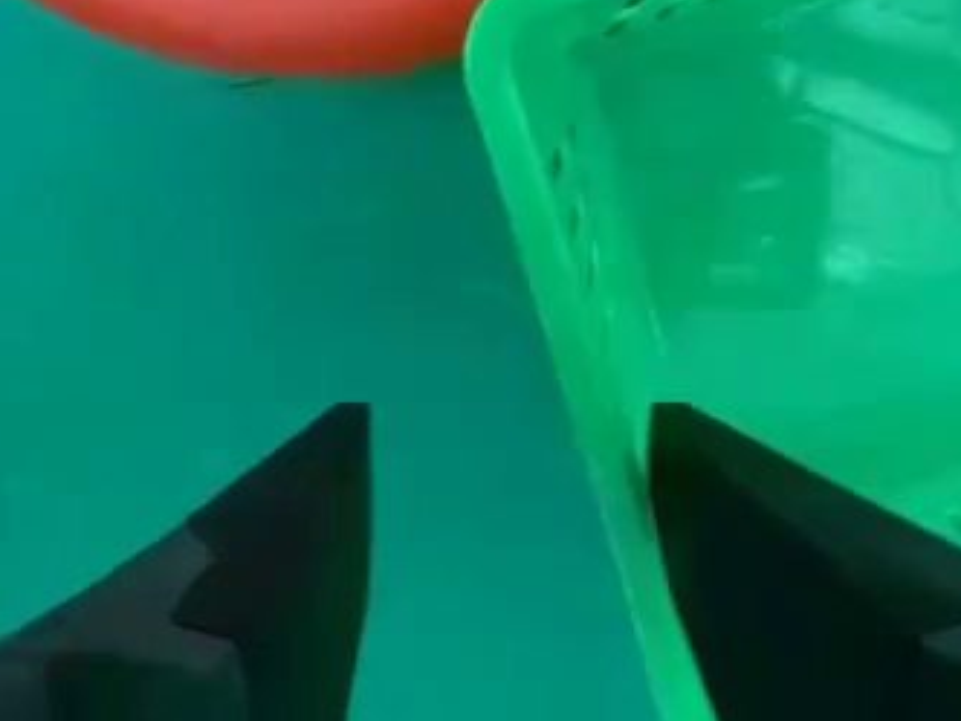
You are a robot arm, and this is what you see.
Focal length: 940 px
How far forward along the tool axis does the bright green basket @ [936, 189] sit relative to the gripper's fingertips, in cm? I'd say 4.4cm.
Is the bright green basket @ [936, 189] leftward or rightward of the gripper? Right, I think.
